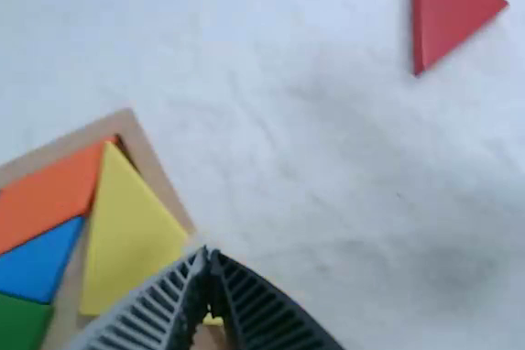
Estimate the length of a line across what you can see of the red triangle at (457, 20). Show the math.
Physical span ≈ 4.6 cm
Edges: (410, 22), (493, 20)
Span in the image = √((493 − 410)² + (22 − 20)²) = 83 px
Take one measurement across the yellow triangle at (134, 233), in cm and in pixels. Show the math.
Physical span ≈ 4.4 cm
Edges: (89, 228), (186, 240)
Span in the image = √((186 − 89)² + (240 − 228)²) = 98 px
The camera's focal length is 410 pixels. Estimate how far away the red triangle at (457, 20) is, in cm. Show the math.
Depth = focal length × physical span ÷ span in the image = 410 × 4.6 ÷ 83 = 22.7 cm
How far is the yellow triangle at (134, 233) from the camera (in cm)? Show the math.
Depth = focal length × physical span ÷ span in the image = 410 × 4.4 ÷ 98 = 18.4 cm
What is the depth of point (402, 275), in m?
0.188
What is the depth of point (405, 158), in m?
0.206
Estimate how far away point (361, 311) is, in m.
0.181
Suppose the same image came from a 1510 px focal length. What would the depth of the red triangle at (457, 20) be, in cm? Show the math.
Depth = focal length × physical span ÷ span in the image = 1510 × 4.6 ÷ 83 = 83.7 cm
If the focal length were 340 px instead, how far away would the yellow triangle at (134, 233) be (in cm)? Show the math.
Depth = focal length × physical span ÷ span in the image = 340 × 4.4 ÷ 98 = 15.3 cm
